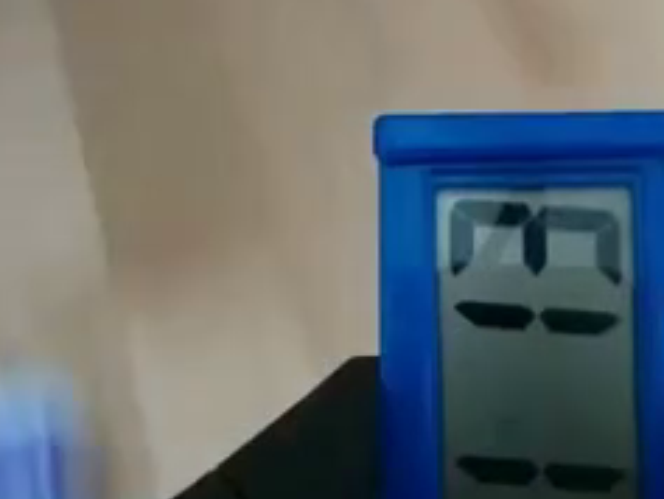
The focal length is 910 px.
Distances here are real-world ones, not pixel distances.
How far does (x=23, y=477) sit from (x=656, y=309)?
0.17m

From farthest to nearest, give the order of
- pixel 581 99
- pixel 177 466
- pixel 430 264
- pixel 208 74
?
pixel 208 74 > pixel 581 99 > pixel 177 466 > pixel 430 264

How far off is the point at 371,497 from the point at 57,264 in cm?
19.1

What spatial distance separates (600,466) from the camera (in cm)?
9.1

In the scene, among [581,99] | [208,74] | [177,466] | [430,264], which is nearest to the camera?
[430,264]

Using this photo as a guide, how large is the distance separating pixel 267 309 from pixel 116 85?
0.09m

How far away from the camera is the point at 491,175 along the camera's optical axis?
9.8 centimetres

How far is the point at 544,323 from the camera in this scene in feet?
0.31

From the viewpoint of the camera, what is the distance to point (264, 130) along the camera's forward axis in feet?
0.89

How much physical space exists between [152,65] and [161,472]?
129mm

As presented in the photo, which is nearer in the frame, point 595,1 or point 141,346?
point 141,346

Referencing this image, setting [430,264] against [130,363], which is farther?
[130,363]

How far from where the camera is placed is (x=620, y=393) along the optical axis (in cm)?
9.2

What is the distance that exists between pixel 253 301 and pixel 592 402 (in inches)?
6.22

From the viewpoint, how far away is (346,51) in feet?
0.92

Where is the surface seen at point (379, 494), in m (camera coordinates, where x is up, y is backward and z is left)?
(-0.024, -0.090, -0.005)

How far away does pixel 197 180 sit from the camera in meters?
0.27

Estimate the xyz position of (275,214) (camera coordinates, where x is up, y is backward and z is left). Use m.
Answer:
(0.010, -0.256, 0.015)

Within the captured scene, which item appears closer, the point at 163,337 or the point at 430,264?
the point at 430,264

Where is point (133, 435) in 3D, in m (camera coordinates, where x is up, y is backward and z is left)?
(-0.046, -0.230, 0.048)

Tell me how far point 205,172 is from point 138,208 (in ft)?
0.07

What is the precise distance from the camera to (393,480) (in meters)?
0.10

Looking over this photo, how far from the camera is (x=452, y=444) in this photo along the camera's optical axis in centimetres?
9.5
